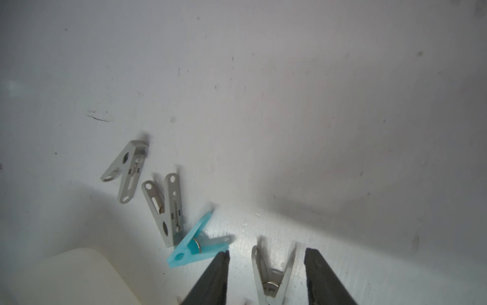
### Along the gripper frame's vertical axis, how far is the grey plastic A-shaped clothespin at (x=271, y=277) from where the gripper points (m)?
down 0.045 meters

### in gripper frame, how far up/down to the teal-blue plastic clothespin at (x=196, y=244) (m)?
down 0.037 meters

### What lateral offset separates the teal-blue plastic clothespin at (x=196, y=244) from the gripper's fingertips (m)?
left 0.051 meters

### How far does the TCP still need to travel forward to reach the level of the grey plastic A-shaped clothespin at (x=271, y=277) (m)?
0.016 meters

